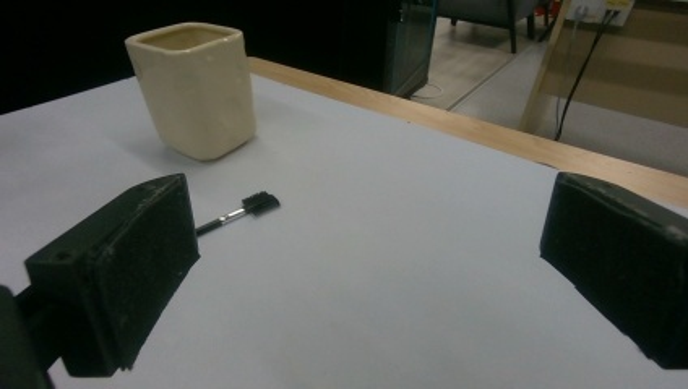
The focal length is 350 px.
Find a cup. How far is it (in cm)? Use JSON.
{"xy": [187, 55], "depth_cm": 27.8}
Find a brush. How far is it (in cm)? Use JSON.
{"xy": [262, 201], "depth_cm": 29.6}
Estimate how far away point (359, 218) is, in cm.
28.7
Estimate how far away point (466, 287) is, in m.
0.233
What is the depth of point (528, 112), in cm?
149.7
